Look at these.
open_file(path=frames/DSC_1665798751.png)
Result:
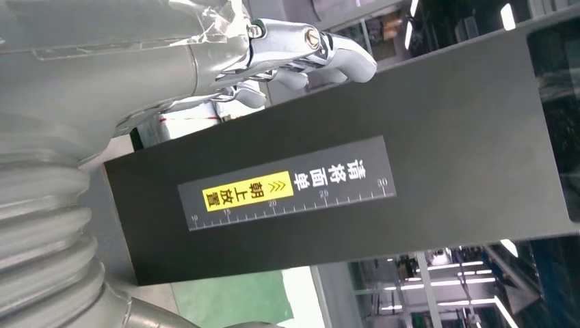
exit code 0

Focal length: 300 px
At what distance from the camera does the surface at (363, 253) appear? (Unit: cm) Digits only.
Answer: 23.0
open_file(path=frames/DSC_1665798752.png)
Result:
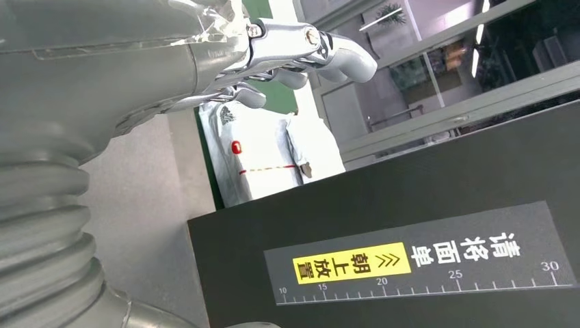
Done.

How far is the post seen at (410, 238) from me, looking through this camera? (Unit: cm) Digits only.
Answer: 19.0
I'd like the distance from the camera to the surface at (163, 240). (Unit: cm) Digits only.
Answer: 26.9
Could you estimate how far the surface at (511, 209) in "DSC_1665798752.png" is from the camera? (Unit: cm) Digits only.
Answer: 16.3
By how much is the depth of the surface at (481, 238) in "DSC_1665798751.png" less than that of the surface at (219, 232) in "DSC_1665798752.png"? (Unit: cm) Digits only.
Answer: 7.3
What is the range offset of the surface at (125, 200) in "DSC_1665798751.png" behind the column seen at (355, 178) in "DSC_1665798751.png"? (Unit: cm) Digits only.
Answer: 8.1
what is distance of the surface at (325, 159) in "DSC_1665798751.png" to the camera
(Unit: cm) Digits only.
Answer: 23.1
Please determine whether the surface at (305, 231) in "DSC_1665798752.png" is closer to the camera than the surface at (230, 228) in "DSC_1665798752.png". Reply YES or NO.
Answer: YES
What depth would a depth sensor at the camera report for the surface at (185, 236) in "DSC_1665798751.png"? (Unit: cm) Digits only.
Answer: 28.6
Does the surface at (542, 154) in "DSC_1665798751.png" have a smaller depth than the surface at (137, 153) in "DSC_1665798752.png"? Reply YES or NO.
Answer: YES
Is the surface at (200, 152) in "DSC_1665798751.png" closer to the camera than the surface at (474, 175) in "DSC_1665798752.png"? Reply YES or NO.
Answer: NO
